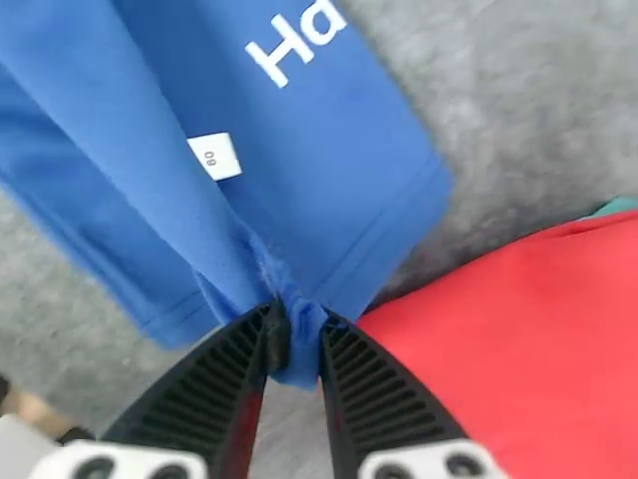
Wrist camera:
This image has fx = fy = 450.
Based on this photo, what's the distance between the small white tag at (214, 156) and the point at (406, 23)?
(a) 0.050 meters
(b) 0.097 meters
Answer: b
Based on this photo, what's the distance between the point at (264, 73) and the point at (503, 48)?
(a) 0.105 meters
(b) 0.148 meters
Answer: a
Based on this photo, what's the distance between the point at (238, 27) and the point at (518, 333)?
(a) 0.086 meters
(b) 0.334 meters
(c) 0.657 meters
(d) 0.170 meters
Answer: d
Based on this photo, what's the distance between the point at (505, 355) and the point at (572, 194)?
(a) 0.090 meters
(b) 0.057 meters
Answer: a
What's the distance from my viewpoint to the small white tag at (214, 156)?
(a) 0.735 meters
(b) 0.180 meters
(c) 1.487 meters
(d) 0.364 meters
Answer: b
